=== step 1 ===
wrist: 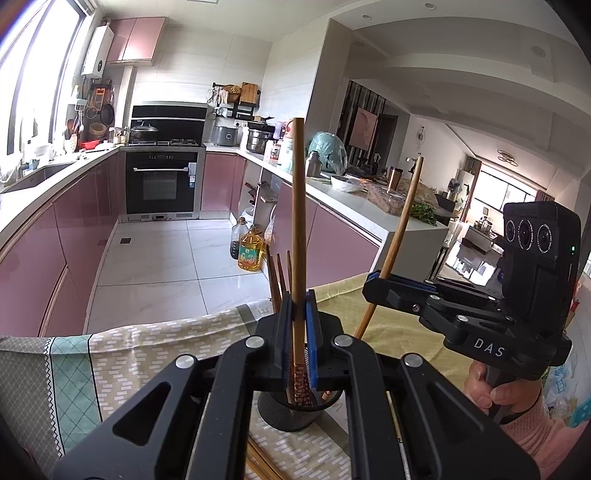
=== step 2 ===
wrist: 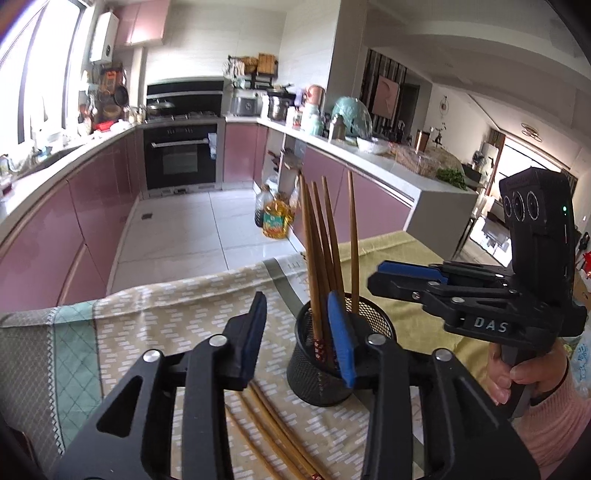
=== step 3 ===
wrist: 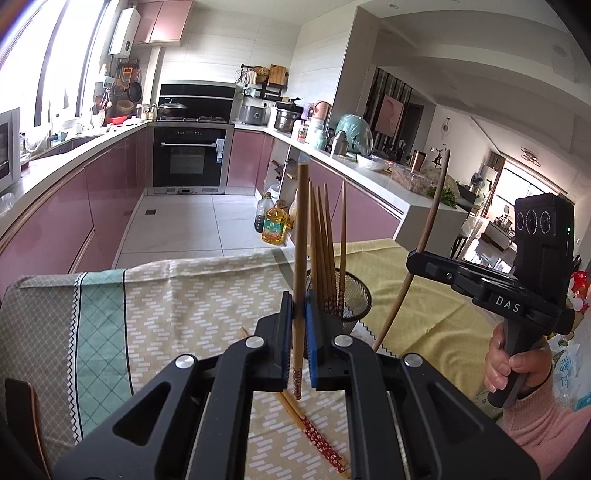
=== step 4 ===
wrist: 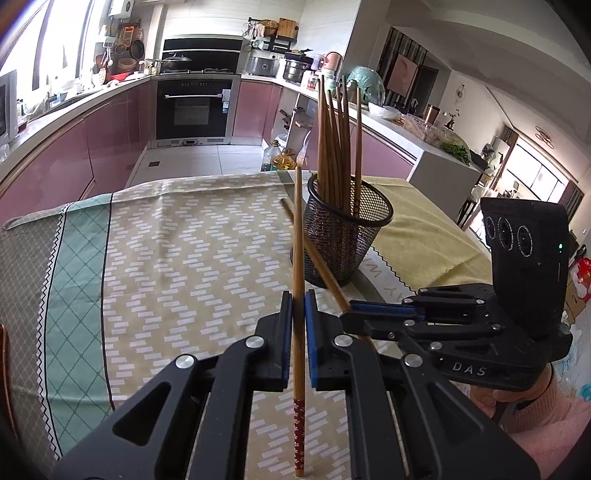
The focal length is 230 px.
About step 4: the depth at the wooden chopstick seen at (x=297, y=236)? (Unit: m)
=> 0.15 m
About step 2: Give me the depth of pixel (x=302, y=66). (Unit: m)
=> 1.70 m
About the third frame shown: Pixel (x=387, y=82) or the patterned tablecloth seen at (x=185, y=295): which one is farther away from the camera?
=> pixel (x=387, y=82)
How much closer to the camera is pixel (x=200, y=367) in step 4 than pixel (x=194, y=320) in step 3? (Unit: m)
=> 0.21 m
